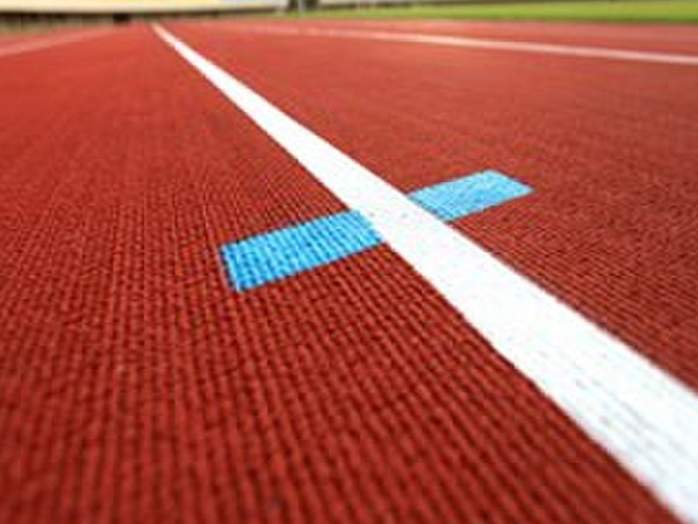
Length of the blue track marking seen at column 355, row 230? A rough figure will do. around 25 centimetres
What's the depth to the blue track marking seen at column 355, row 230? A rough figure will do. Looks like 45 centimetres.
